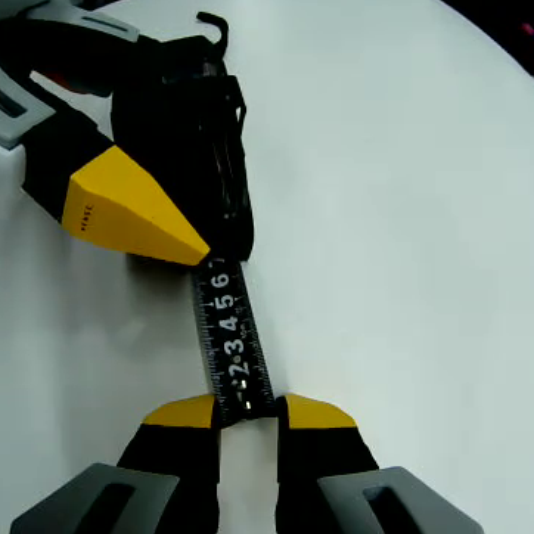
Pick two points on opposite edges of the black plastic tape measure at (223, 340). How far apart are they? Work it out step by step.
True size ≈ 2.2 cm
Edge pixels: (202, 346), (257, 333)
Apparent size = √((257 - 202)² + (346 - 333)²) = 57 px
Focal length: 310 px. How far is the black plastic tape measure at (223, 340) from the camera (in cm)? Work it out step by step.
Distance = focal length · true size / apparent size = 310 · 2.2 / 57 = 12.0 cm
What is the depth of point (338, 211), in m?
0.159
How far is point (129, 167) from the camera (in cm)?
9.2
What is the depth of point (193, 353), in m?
0.136
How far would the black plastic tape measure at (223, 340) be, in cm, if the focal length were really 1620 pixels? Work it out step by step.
Distance = focal length · true size / apparent size = 1620 · 2.2 / 57 = 62.5 cm
